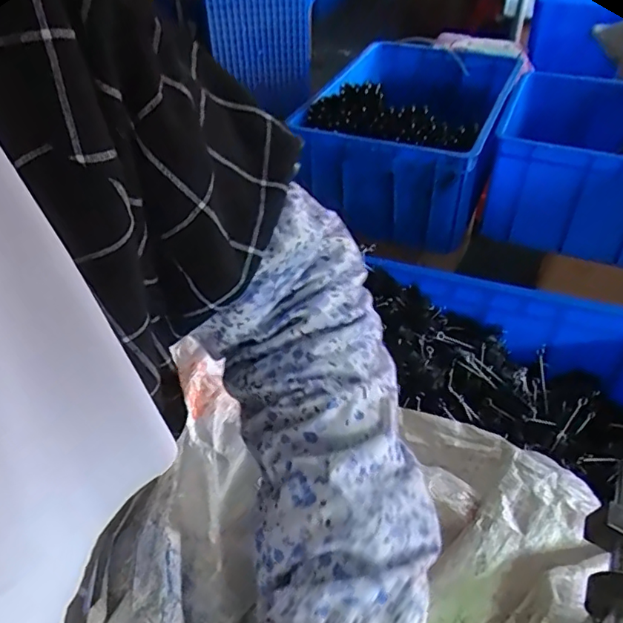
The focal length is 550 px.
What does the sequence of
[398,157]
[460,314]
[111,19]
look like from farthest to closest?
[398,157] → [460,314] → [111,19]

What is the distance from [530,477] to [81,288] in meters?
0.390

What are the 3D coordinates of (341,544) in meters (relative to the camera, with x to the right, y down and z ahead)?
(0.012, 0.096, 0.230)

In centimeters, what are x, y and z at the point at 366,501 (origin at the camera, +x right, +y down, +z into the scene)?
(2.4, 8.2, 24.0)

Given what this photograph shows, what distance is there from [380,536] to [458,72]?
1406mm

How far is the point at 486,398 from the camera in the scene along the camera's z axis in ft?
2.481

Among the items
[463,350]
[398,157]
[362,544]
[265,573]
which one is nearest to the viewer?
[362,544]

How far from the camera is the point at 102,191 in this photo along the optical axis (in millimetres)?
190

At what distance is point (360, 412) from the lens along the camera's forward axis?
0.892 feet

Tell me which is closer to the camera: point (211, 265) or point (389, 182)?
point (211, 265)

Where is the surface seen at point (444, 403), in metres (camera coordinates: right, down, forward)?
(0.166, 0.114, 0.690)

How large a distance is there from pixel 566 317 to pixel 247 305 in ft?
2.491

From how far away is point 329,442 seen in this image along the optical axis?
10.41 inches

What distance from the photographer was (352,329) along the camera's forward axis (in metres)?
0.293

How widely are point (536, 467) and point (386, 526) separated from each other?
0.263 meters

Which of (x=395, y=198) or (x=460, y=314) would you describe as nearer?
(x=460, y=314)

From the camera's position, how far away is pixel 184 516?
0.398 m

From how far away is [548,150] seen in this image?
1.281 m

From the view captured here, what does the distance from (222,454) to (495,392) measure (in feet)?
1.535

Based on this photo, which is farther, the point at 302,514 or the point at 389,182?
the point at 389,182

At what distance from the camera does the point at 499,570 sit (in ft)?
1.276

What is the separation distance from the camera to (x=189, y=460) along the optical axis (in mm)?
403

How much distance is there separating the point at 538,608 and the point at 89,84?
15.88 inches
